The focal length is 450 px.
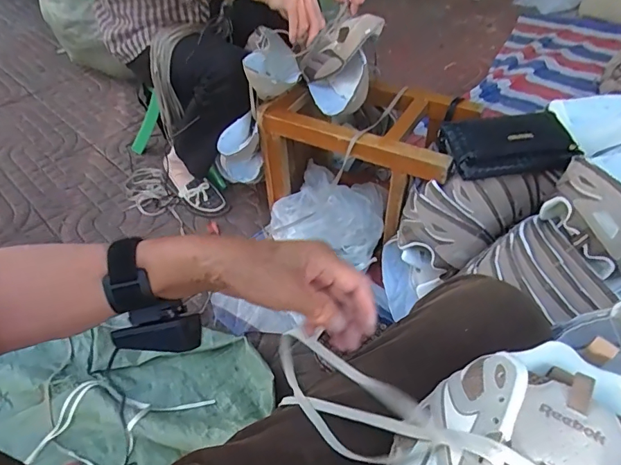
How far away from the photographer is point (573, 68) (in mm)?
1414

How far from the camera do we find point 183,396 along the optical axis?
2.708ft

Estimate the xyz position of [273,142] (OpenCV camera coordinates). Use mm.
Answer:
(-76, -186, 927)

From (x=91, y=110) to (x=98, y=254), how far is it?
137.8 centimetres

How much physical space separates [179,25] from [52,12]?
32.25 inches

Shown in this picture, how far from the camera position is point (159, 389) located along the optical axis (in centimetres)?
83.2

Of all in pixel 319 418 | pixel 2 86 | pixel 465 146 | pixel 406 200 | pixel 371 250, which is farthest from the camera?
pixel 2 86

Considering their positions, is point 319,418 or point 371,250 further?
point 371,250

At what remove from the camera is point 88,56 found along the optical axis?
154.9 cm

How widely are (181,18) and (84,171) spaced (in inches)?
20.94

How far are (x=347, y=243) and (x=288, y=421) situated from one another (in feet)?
1.86

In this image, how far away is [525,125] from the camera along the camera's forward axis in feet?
2.43

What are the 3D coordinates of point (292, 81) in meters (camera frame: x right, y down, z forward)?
(-0.034, -0.278, 0.832)

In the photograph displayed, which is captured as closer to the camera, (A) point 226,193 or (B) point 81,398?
(B) point 81,398

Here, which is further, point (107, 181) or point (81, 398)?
point (107, 181)

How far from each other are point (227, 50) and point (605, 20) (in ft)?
4.33

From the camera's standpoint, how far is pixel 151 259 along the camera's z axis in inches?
13.17

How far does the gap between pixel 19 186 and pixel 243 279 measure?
1.21 m

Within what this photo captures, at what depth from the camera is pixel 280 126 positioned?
0.89 meters

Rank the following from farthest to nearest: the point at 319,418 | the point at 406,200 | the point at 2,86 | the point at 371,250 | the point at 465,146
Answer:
the point at 2,86 → the point at 371,250 → the point at 406,200 → the point at 465,146 → the point at 319,418

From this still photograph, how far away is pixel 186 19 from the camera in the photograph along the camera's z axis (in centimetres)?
99.8

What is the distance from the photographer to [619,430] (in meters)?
0.26

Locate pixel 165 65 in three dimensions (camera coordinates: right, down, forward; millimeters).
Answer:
(-316, -366, 987)
